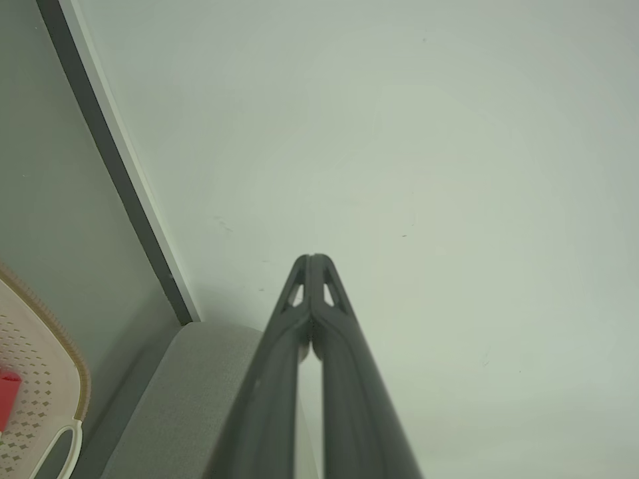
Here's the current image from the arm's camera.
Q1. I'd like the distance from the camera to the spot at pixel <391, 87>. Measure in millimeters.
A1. 485 millimeters.

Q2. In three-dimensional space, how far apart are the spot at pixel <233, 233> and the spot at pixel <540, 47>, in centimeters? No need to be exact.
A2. They're about 58 centimeters apart.

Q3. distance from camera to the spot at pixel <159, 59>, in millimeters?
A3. 516 millimeters or so.

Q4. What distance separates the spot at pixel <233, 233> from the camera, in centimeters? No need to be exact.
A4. The spot at pixel <233, 233> sits about 67 centimeters away.

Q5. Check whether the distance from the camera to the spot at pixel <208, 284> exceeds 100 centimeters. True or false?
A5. false

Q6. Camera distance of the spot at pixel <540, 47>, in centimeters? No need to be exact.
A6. The depth is 43 centimeters.

